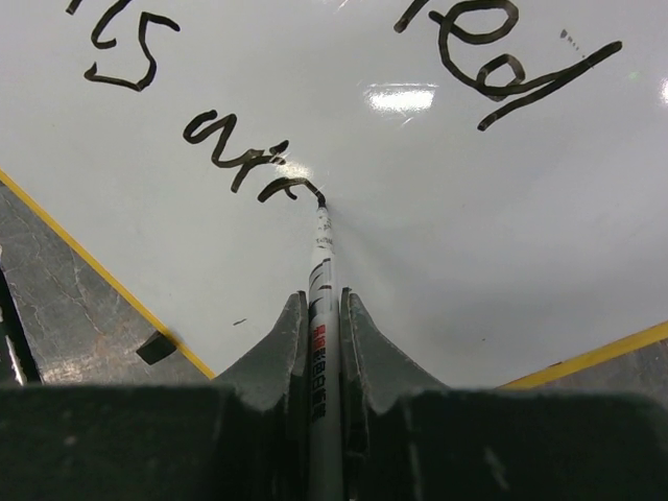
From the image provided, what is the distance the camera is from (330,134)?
173mm

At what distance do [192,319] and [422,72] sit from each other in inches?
7.11

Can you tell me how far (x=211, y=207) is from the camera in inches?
8.29

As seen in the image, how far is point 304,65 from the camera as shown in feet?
0.539

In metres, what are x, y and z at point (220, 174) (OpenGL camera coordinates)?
(-0.050, 0.034, -0.200)

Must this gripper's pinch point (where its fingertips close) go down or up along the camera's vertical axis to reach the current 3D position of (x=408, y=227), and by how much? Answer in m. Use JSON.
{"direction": "up", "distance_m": 0.027}

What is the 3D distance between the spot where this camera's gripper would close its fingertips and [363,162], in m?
0.058

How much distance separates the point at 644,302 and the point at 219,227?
17.8 cm

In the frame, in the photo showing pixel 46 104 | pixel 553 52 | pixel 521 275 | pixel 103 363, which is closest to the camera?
pixel 553 52

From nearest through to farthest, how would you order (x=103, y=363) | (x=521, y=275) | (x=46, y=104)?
(x=521, y=275)
(x=46, y=104)
(x=103, y=363)

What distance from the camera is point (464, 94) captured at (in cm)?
15.0

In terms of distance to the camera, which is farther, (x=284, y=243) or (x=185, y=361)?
(x=185, y=361)

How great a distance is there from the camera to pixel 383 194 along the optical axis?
0.178 meters

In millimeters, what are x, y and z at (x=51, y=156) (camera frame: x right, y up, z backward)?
(-146, 49, -232)

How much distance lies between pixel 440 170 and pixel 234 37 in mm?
92

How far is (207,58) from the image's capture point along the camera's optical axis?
17.6 cm

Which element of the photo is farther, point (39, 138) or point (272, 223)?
point (39, 138)

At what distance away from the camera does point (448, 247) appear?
0.587ft

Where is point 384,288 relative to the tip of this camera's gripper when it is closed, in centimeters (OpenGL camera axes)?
(2.4, 0.1, -4.9)

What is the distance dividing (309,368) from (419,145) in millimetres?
103

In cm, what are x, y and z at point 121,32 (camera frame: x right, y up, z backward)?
(-8.7, 8.9, -18.4)

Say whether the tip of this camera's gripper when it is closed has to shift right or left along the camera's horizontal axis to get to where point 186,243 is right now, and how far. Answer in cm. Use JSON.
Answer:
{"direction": "left", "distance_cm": 7.3}

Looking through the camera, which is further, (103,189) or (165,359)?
(165,359)

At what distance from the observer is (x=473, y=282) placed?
18.2cm

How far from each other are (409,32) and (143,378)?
10.25 inches

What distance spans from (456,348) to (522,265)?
0.050m

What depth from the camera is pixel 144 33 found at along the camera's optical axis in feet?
0.592
